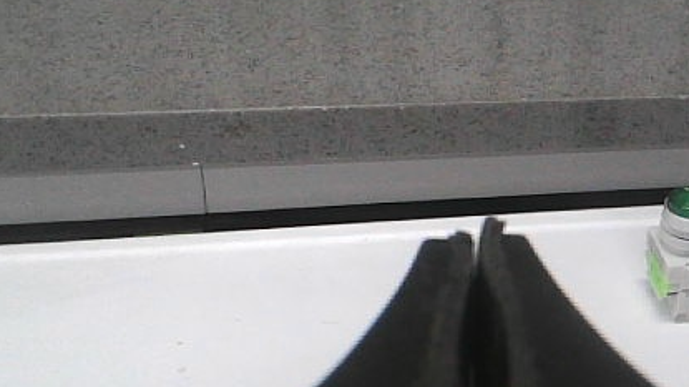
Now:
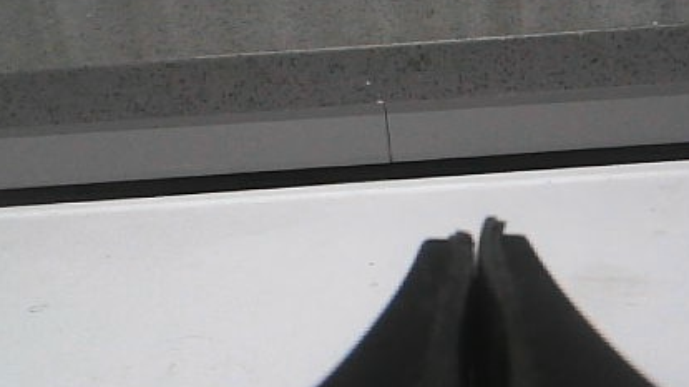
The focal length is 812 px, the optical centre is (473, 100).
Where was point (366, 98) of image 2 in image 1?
[179, 160]
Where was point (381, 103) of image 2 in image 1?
[196, 164]
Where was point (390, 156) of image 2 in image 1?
[206, 208]
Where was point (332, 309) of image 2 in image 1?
out of view
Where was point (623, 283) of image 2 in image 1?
hidden
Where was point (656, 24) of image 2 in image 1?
[474, 99]
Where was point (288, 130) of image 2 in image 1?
[94, 187]
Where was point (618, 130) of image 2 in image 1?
[434, 188]
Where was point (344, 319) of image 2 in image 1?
out of view
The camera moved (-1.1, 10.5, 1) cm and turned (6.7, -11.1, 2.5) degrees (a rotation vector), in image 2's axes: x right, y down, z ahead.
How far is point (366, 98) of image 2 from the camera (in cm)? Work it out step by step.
Match in image 1: (179, 160)
Lens distortion: small
Corrected for the turn = (179, 160) rotated by (-6.7, 11.1, -2.5) degrees = (349, 261)
Disparity in y = 261 - 98 = 163 px
Pixels from centre = 261 - 100 = 161 px
Depth = (focal length · move down - pixels from centre · move ahead) / disparity = (812 · 10.5 - 161 · 1) / 163 = (8526 - 161) / 163 = 8365 / 163 = 51.3 cm
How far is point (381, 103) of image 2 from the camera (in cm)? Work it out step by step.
Match in image 1: (196, 164)
Lens distortion: small
Corrected for the turn = (196, 164) rotated by (-6.7, 11.1, -2.5) degrees = (365, 264)
Disparity in y = 264 - 103 = 161 px
Pixels from centre = 264 - 100 = 164 px
Depth = (focal length · move down - pixels from centre · move ahead) / disparity = (812 · 10.5 - 164 · 1) / 161 = (8526 - 164) / 161 = 8362 / 161 = 51.9 cm
